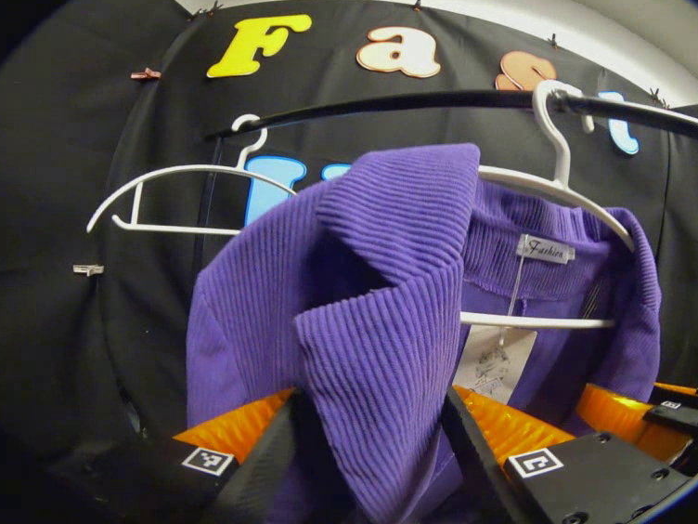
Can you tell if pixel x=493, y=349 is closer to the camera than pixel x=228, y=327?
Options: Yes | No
No
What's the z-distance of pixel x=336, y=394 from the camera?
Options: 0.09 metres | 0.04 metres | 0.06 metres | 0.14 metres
0.09 metres
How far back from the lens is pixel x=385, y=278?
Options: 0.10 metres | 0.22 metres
0.10 metres
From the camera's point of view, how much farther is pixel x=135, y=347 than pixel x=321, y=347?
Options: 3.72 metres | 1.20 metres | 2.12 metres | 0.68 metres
0.68 metres
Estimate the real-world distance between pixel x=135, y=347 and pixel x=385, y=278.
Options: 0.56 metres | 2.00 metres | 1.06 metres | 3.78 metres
1.06 metres
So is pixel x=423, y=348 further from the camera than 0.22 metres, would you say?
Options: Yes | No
No
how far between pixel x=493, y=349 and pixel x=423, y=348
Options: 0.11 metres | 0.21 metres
0.11 metres
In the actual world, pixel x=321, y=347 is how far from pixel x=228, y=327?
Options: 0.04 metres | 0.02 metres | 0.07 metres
0.07 metres
